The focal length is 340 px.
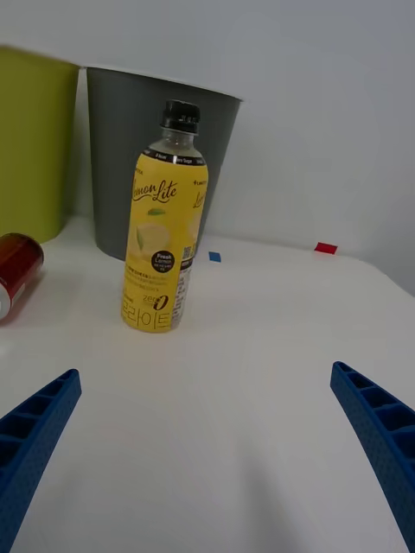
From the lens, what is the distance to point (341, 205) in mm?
636

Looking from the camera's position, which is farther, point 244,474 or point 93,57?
point 93,57

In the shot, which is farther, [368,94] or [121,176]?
[368,94]

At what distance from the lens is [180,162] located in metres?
0.268

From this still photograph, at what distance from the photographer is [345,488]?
0.741ft

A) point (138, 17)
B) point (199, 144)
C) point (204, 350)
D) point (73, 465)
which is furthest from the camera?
point (138, 17)

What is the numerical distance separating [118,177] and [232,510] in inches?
14.09

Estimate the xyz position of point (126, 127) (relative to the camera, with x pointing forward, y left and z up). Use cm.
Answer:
(37.8, 8.9, 16.8)

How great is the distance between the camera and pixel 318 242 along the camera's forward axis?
0.672 m

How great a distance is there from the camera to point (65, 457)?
0.208 meters

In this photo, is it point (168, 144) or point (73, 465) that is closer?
point (73, 465)

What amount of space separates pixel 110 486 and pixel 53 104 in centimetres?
39.5

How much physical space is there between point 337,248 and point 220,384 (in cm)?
48.8

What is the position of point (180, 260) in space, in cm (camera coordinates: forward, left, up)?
(30.7, 2.3, 1.5)

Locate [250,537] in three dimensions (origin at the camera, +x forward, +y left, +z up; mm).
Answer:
(188, -25, -146)

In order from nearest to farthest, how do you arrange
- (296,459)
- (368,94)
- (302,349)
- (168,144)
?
(296,459)
(168,144)
(302,349)
(368,94)

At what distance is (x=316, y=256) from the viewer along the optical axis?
655mm

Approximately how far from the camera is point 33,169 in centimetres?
40.9

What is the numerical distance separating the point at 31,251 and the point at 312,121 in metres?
0.473

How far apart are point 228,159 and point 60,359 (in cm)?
43.2

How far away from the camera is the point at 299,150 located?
0.580 m

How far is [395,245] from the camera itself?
686 mm

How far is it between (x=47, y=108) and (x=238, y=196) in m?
0.334
